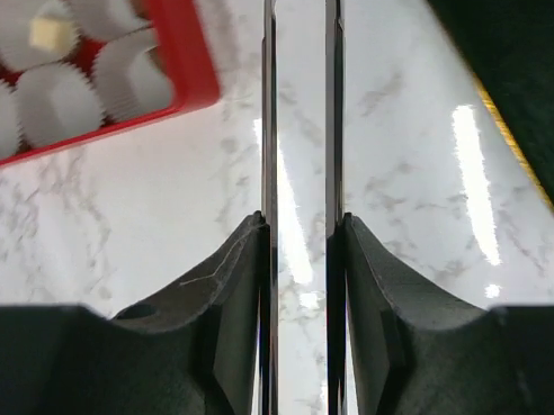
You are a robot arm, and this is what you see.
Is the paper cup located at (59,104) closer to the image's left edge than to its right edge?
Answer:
Yes
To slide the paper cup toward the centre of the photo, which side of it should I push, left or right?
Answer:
Left
